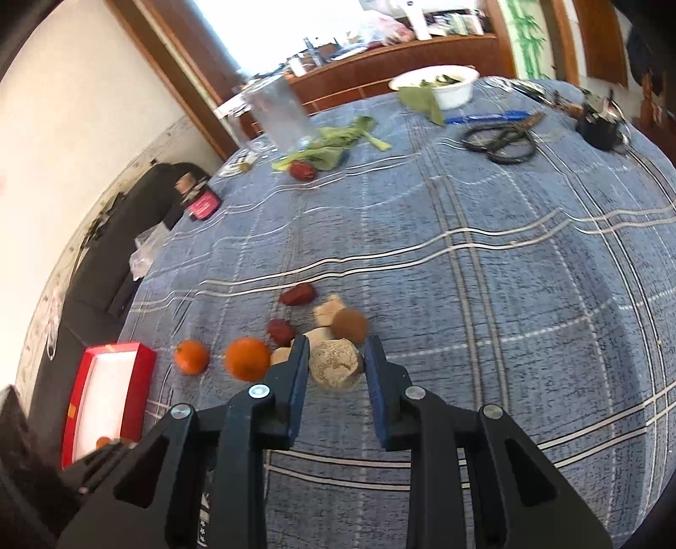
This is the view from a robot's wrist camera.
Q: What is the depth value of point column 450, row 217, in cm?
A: Its depth is about 19.9 centimeters.
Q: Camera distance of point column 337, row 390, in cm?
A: That's 11.5 centimeters.
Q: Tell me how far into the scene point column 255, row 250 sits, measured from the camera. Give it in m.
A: That's 0.297 meters.
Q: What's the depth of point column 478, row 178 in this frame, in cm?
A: About 21.8 centimeters from the camera.
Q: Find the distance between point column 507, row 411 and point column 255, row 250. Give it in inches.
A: About 11.4 inches.
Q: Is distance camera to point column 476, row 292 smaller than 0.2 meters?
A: Yes.
